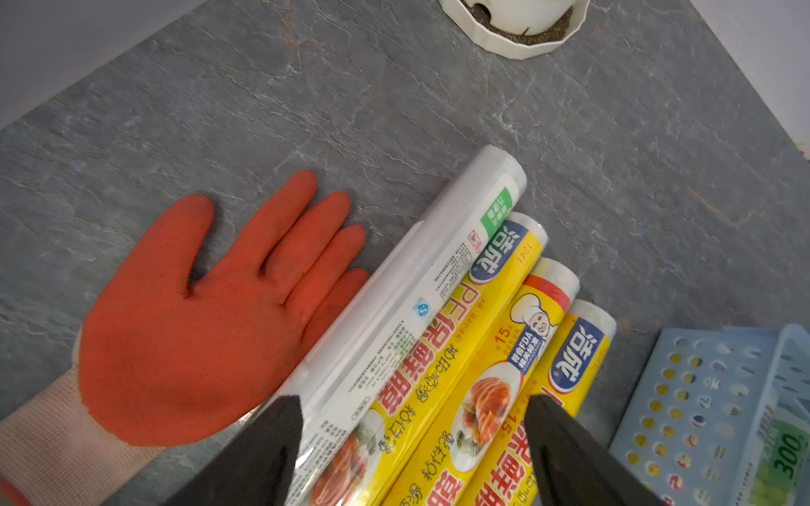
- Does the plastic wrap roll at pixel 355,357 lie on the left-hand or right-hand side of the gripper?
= left
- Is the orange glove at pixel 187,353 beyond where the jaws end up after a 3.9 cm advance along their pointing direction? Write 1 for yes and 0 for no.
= 1
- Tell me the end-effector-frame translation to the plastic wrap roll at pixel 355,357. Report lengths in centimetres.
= left 2.9; down 3.6; forward 5.6
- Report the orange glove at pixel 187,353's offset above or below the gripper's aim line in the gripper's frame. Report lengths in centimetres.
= down 4.2
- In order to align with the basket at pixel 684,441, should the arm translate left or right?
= right
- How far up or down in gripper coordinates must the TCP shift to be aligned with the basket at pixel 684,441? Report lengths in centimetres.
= down 12.5
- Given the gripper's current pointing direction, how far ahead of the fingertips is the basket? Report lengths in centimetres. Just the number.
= 6.3
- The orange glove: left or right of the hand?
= left
